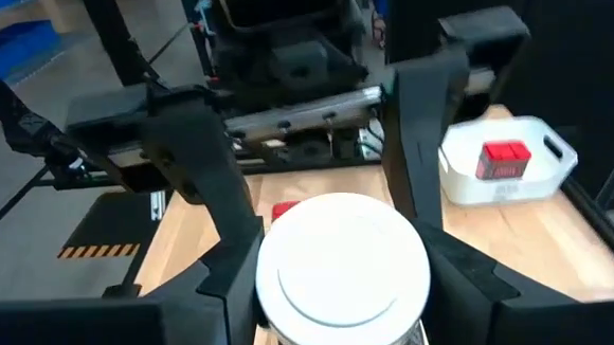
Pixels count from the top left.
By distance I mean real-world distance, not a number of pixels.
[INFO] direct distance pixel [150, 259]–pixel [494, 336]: 24 inches.
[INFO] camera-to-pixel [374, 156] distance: 28 inches.
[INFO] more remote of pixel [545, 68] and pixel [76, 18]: Pixel [76, 18].
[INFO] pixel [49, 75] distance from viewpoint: 150 inches.
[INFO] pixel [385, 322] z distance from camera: 3 inches.
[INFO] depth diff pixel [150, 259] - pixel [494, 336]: 20 inches.
